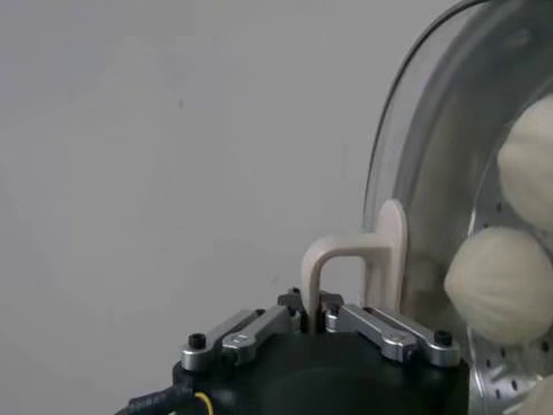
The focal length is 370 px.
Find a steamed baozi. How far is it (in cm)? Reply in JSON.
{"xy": [501, 285], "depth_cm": 23.2}
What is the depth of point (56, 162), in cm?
48.1
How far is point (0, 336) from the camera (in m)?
0.503
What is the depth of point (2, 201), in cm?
48.4
